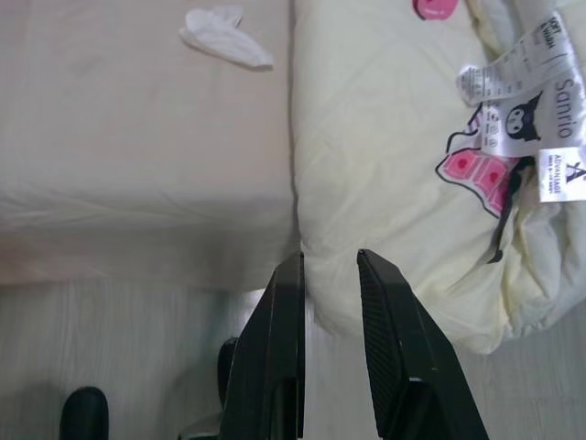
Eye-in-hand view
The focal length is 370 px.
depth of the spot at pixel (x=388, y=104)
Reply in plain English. That's 31.5 cm.
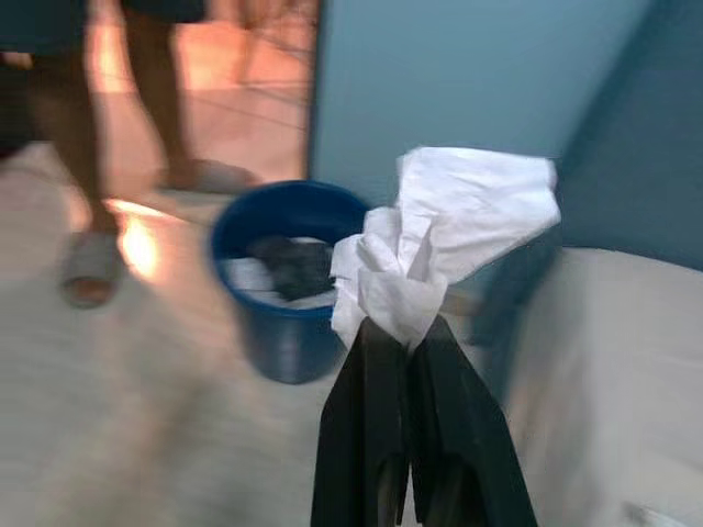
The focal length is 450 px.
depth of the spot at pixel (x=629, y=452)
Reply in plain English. That's 34.8 cm.
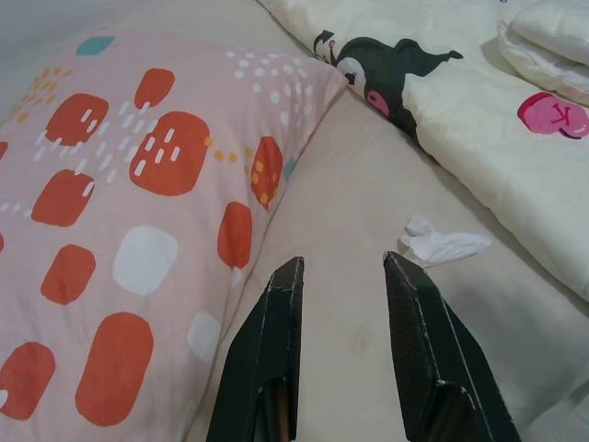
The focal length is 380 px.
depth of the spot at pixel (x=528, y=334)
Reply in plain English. That's 34.6 cm.
